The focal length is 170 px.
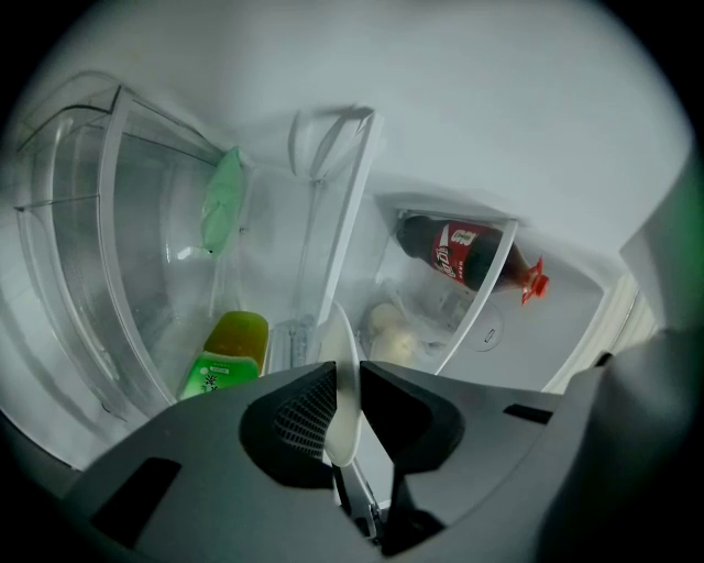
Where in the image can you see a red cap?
(538, 286)

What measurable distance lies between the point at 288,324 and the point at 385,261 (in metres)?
0.312

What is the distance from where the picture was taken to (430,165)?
12.3cm

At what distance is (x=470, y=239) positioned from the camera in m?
0.207

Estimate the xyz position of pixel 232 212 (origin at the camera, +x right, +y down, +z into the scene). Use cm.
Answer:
(-18.8, -11.0, 22.3)

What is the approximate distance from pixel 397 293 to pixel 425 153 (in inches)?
14.78

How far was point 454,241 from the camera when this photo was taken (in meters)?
0.230

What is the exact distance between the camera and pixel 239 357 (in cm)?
21.7

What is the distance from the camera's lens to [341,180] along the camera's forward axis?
0.277m

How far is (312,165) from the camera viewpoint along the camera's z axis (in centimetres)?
20.9

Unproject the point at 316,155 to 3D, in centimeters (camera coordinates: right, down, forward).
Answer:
(-3.9, -15.0, 16.7)

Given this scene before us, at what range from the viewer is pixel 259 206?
301 millimetres

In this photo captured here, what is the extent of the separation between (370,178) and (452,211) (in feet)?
0.456

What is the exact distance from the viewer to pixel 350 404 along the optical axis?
0.096 m

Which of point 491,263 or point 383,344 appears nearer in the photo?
point 491,263

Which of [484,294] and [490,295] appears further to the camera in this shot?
[490,295]

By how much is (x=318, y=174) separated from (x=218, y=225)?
183mm

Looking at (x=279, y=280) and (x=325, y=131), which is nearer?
(x=325, y=131)
